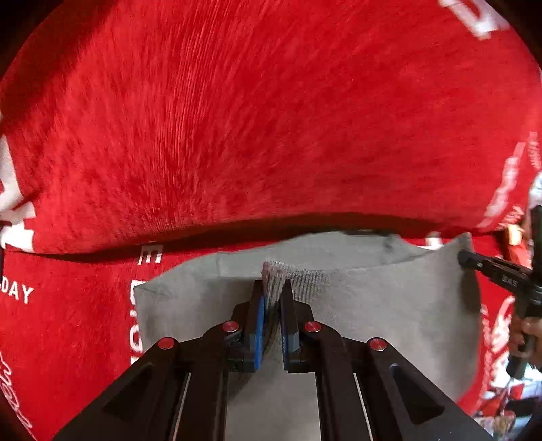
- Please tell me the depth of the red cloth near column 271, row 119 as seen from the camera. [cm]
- 9.6 centimetres
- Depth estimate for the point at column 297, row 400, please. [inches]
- 5.1 inches
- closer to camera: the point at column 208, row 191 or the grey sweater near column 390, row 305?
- the point at column 208, row 191
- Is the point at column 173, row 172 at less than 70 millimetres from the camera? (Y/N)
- N
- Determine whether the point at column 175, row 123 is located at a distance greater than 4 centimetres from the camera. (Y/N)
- Y
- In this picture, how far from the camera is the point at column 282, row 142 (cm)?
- 10.8 centimetres
